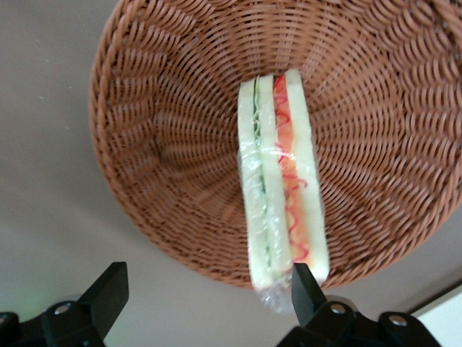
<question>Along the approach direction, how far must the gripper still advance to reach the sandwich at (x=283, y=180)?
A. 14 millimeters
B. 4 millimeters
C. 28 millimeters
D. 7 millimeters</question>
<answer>C</answer>
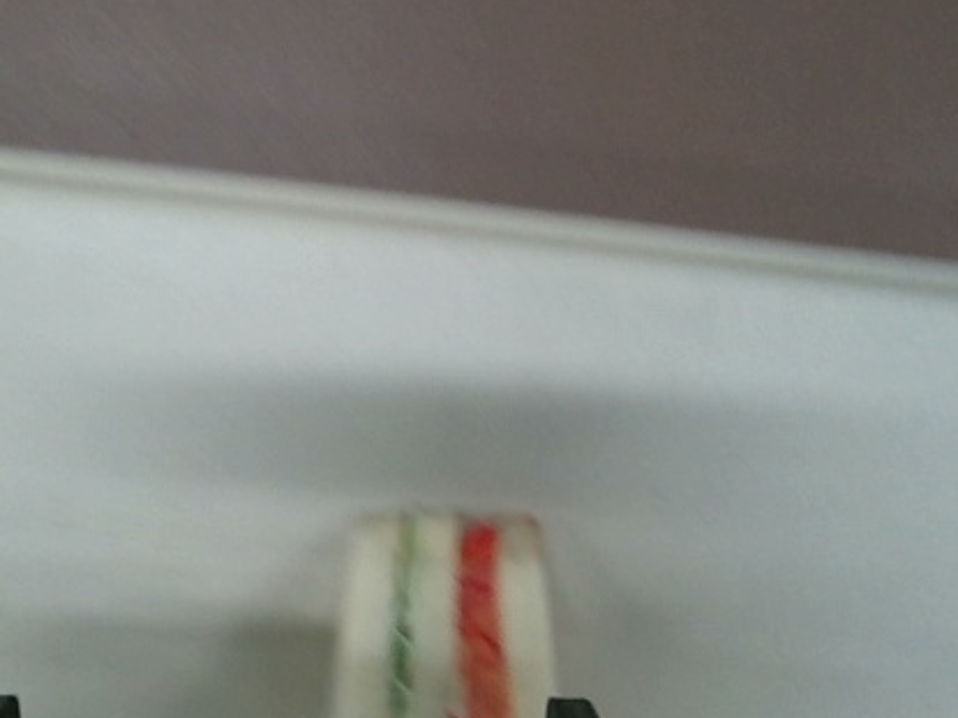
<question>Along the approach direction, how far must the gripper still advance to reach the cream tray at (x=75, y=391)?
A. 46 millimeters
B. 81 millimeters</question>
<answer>B</answer>
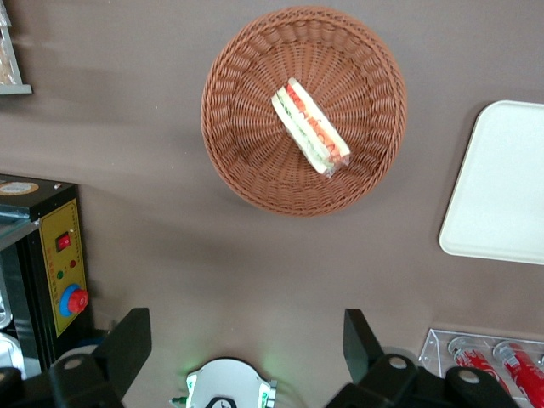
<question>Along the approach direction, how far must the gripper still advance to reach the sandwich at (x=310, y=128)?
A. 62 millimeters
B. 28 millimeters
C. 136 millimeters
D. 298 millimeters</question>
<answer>D</answer>
